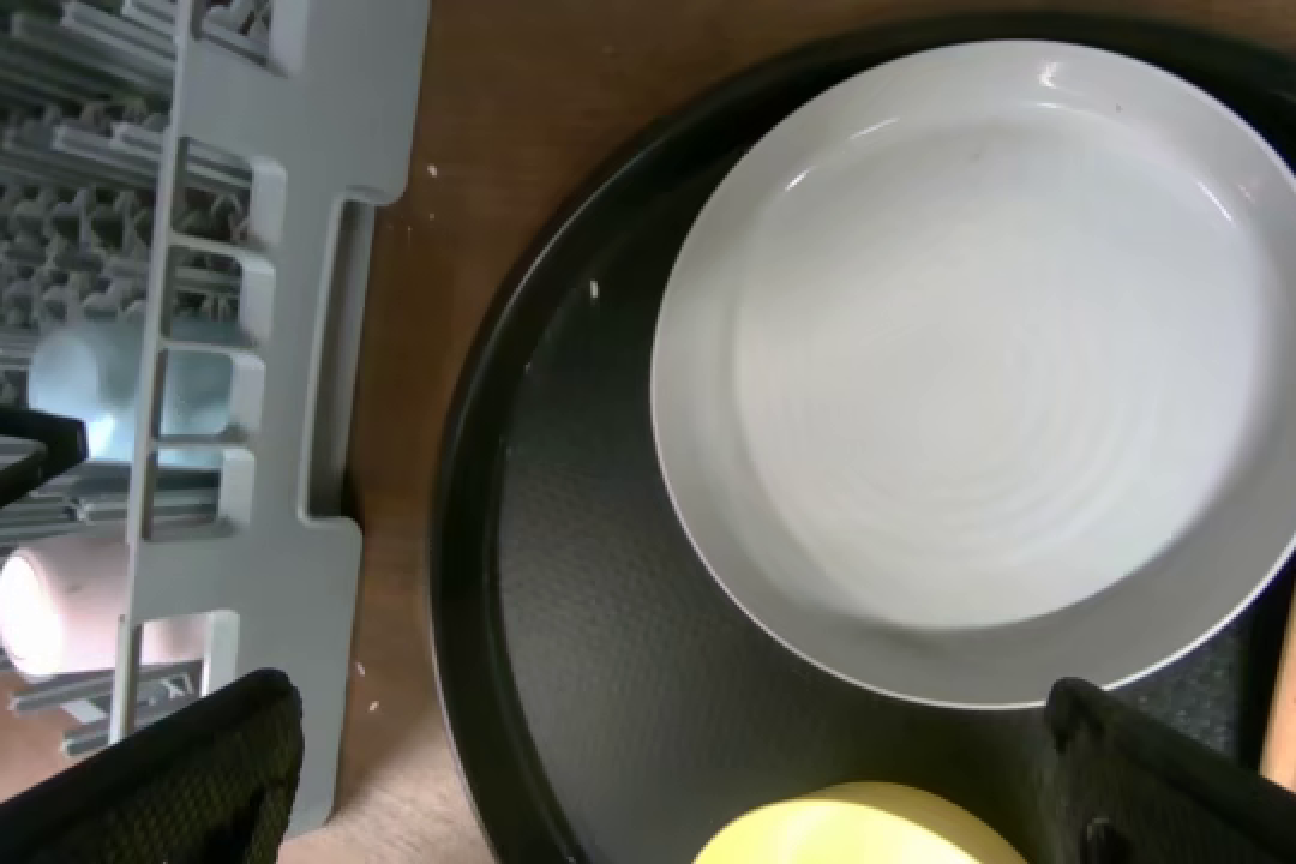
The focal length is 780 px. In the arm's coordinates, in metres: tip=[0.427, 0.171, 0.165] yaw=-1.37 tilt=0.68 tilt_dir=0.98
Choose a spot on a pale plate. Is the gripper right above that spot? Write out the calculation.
Pale plate: pixel (999, 370)
Where the gripper would land: (937, 559)
Offset right in the picture: about 0.018 m
Offset up in the picture: about 0.059 m
Picture right, in the arm's axes = (cos(yaw), sin(yaw)) = (cos(-1.37), sin(-1.37)) = (0.199, -0.980)
Picture up, in the arm's axes = (-sin(yaw), cos(yaw)) = (0.980, 0.199)
Move = offset right * picture right + offset up * picture up = 0.018 * (0.199, -0.980) + 0.059 * (0.980, 0.199) = (0.061, -0.006) m
New position = tip + move = (0.427, 0.171) + (0.061, -0.006) = (0.488, 0.165) m
Length of the move = sqrt(0.061^2 + (-0.006)^2) = 0.061 m
Lined up (within 0.02 m)? 0.061 >= 0.02, so no
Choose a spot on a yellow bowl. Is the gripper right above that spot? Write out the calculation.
Yellow bowl: pixel (872, 817)
Where the gripper would land: (937, 559)
Offset right in the picture: about -0.010 m
Offset up in the picture: about -0.065 m
Picture right, in the arm's axes = (cos(yaw), sin(yaw)) = (cos(-1.37), sin(-1.37)) = (0.199, -0.980)
Picture up, in the arm's axes = (-sin(yaw), cos(yaw)) = (0.980, 0.199)
Move = offset right * picture right + offset up * picture up = -0.010 * (0.199, -0.980) + (-0.065) * (0.980, 0.199) = (-0.066, -0.003) m
New position = tip + move = (0.427, 0.171) + (-0.066, -0.003) = (0.361, 0.168) m
Length of the move = sqrt((-0.066)^2 + (-0.003)^2) = 0.066 m
Lined up (within 0.02 m)? 0.066 >= 0.02, so no
